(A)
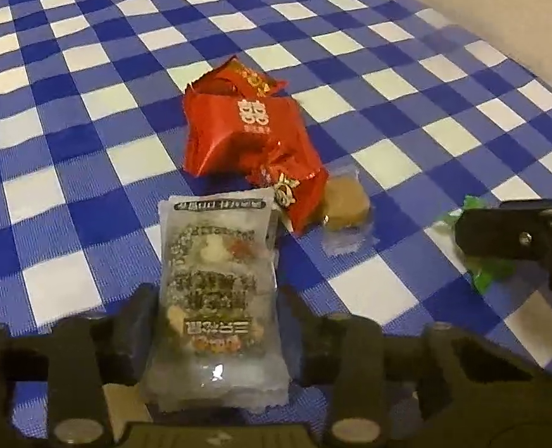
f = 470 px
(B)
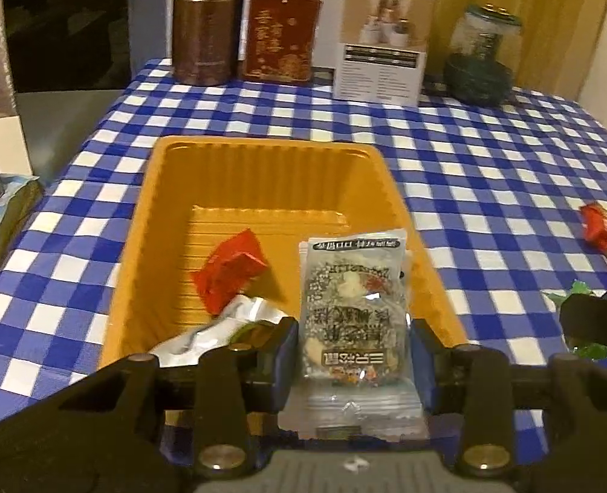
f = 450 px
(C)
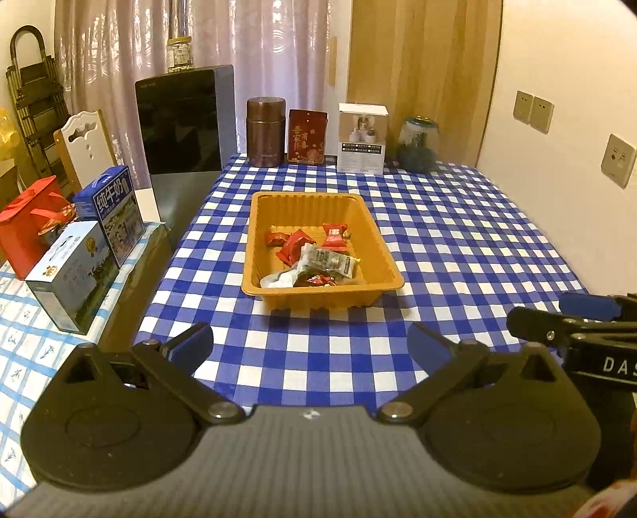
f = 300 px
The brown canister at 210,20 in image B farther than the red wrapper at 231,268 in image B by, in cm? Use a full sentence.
The difference in camera distance, the brown canister at 210,20 in image B minus the red wrapper at 231,268 in image B, is 26.4 centimeters.
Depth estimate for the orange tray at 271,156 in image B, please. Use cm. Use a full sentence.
The depth of the orange tray at 271,156 in image B is 42.0 centimeters.
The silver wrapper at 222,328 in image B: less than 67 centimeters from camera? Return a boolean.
true
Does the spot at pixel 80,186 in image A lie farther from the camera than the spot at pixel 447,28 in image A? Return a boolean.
false
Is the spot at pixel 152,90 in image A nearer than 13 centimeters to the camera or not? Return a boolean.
false
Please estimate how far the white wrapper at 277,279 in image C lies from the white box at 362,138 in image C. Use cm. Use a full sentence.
Taking depth into account, the white wrapper at 277,279 in image C and the white box at 362,138 in image C are 51.7 centimeters apart.
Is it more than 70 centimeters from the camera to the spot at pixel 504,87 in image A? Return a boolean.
false
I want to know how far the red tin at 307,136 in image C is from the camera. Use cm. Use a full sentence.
In camera coordinates, the red tin at 307,136 in image C has a depth of 79.5 centimeters.
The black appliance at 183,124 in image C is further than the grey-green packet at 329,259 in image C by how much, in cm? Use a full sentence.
The black appliance at 183,124 in image C is more remote from the camera than the grey-green packet at 329,259 in image C by 44.1 centimeters.
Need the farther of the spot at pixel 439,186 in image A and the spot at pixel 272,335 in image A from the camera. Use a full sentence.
Of the spot at pixel 439,186 in image A and the spot at pixel 272,335 in image A, the more remote from the camera is the spot at pixel 439,186 in image A.
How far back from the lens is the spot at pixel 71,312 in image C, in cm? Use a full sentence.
The camera's distance to the spot at pixel 71,312 in image C comes out to 58.0 centimeters.
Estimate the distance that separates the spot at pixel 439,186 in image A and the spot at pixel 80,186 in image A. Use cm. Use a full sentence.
The spot at pixel 439,186 in image A and the spot at pixel 80,186 in image A sit about 17.4 centimeters from each other.
